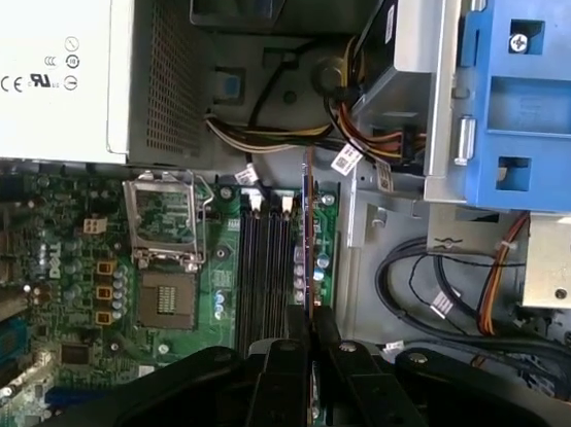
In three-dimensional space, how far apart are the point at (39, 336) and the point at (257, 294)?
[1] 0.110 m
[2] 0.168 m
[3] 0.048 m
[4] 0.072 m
2
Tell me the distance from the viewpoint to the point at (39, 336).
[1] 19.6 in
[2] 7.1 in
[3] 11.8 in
3
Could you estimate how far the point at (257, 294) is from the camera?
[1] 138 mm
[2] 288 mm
2
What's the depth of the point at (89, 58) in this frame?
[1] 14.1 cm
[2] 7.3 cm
1
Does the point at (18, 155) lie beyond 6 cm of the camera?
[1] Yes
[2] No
1
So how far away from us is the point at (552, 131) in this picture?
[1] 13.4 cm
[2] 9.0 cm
1
